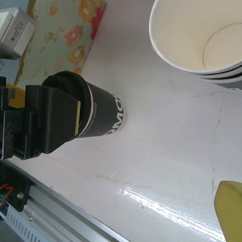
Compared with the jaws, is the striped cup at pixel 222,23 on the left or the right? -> To center on the striped cup at pixel 222,23, the arm must translate right.
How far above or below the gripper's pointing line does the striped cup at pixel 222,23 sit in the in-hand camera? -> In the gripper's frame, the striped cup at pixel 222,23 sits relative to its pointing line, up or down, at 4.1 cm up.
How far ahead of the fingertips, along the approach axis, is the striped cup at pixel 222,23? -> For the fingertips to be even with the striped cup at pixel 222,23, the arm must advance 18.5 cm.
